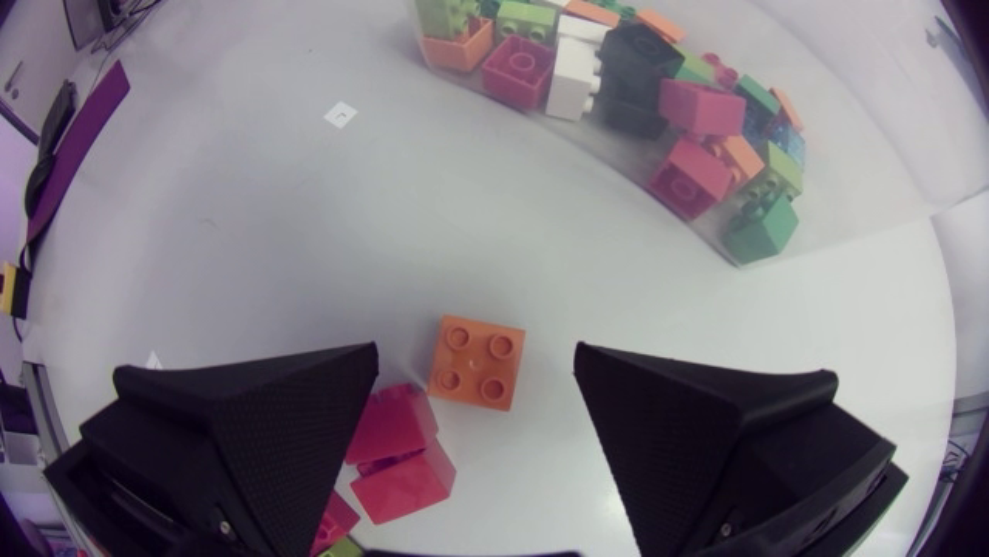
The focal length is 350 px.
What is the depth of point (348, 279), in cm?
15.5
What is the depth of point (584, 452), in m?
0.13
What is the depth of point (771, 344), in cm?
14.0
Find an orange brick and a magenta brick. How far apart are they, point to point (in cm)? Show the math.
Orange brick: at (479, 347), depth ≈ 12.6 cm
Magenta brick: at (516, 68), depth ≈ 14.4 cm
Difference across the image ≈ 12.1 cm
Depth difference = 14.4 − 12.6 = 1.8 cm
Distance = √(difference across the image² + depth difference²) = √(12.1² + 1.8²) = 12.2 cm
